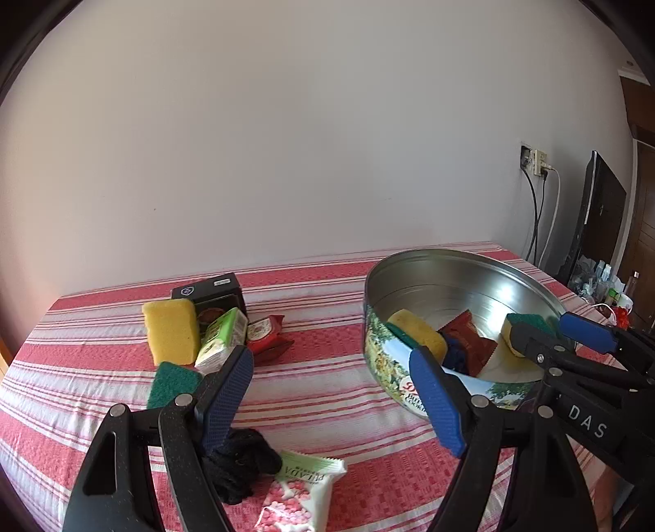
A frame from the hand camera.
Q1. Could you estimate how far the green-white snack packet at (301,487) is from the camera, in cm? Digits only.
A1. 12.4

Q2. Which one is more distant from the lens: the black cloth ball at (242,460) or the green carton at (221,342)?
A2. green carton

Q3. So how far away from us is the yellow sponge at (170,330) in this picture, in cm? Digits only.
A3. 21.6

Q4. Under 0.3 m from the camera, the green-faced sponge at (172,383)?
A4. yes

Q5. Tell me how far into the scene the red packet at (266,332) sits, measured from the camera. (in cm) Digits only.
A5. 25.3

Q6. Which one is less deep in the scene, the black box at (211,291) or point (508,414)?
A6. point (508,414)

